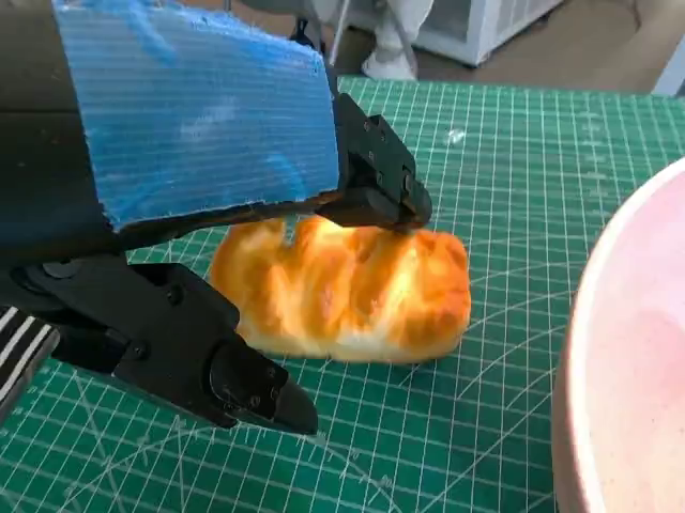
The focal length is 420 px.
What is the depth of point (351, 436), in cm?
17.3
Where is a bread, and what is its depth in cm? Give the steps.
Location: (353, 294)
Edges: (210, 277), (470, 301)
Size in the image = √((470 - 210)² + (301 - 277)²) = 261 px
Actual size ≈ 10.3 cm
Distance from the camera = focal length · actual size / size in the image = 420 · 10.3 / 261 = 16.6 cm
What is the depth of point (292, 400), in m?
0.102
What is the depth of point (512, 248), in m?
0.220
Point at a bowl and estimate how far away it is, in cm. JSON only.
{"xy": [640, 422], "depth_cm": 14.8}
